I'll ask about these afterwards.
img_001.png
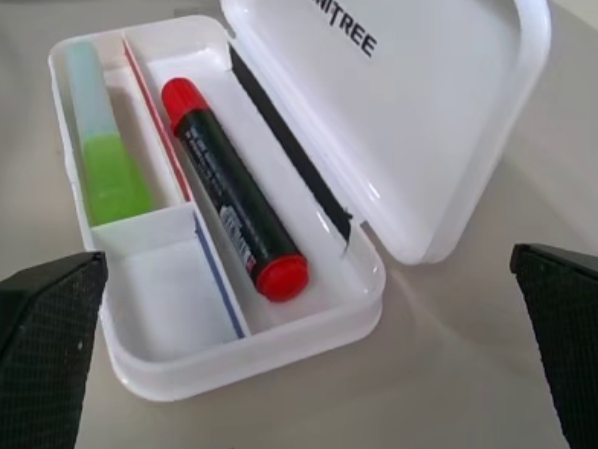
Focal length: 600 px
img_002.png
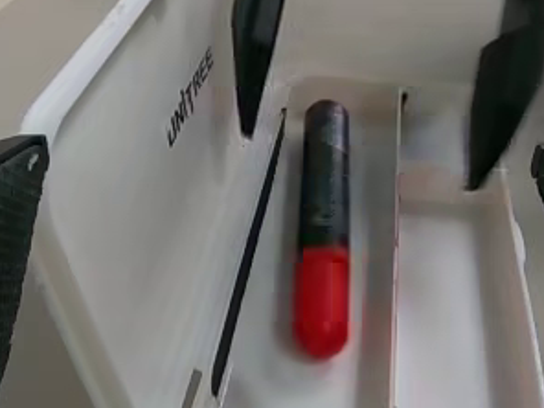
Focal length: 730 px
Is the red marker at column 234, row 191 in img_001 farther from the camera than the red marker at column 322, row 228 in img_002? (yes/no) No.
